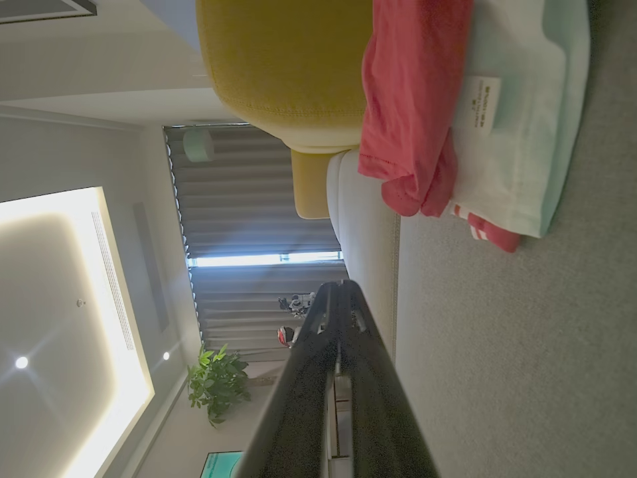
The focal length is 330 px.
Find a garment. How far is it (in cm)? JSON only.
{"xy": [413, 60], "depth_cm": 15.5}
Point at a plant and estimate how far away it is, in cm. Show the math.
Position in the image: (216, 376)
Edges: (192, 406), (241, 360)
Apparent size = √((241 - 192)² + (406 - 360)²) = 67 px
Physical size ≈ 71.3 cm
Distance = focal length · physical size / apparent size = 330 · 71.3 / 67 = 351.2 cm
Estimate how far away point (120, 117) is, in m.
2.655
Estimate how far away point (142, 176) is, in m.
3.530
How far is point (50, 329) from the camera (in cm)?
241.7
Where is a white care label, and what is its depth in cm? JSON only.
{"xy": [482, 87], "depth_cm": 15.2}
